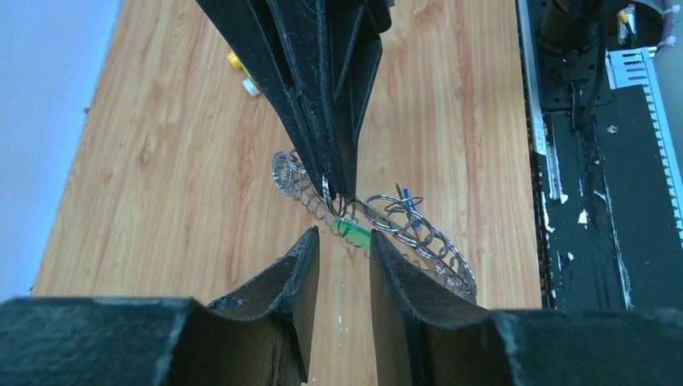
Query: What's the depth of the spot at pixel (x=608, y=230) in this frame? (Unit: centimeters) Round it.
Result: 35
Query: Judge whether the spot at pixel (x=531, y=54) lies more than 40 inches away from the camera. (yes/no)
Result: No
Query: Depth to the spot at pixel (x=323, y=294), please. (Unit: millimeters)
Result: 412
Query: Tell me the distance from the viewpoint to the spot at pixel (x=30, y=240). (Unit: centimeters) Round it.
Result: 55
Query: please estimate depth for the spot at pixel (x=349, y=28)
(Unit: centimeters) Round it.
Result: 14
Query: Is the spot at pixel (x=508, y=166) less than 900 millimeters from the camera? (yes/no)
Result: Yes
